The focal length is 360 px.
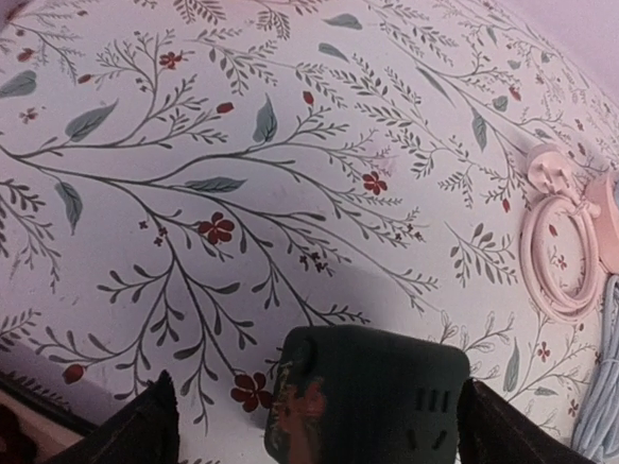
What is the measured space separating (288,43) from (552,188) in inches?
8.67

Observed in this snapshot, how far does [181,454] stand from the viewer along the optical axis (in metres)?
0.129

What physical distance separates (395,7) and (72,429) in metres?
0.352

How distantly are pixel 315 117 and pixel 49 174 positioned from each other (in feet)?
0.485

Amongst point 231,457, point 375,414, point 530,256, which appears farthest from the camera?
point 530,256

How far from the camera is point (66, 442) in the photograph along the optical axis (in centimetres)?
10.1

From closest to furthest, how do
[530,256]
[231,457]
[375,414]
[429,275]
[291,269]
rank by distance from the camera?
1. [375,414]
2. [231,457]
3. [291,269]
4. [429,275]
5. [530,256]

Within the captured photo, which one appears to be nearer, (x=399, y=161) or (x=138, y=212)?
(x=138, y=212)

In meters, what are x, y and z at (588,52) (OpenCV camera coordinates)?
(0.400, -0.255, 0.367)

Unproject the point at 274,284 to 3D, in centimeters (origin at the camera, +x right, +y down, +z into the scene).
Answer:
(-1.6, 2.4, 16.6)

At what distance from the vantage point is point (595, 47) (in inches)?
13.94

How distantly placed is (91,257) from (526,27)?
50.6 cm

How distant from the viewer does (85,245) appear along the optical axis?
0.143m

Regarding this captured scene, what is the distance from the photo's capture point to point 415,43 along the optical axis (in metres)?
0.255

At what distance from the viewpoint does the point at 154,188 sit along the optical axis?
161 mm

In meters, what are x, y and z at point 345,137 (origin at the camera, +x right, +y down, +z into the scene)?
(0.021, -0.054, 0.203)

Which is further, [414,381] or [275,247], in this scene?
[275,247]

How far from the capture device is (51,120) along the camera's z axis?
0.152 meters

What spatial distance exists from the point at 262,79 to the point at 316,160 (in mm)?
60

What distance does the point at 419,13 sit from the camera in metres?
0.274

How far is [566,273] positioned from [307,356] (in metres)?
0.238

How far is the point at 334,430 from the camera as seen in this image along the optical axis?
0.092 meters

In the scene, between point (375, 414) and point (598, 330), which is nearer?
point (375, 414)
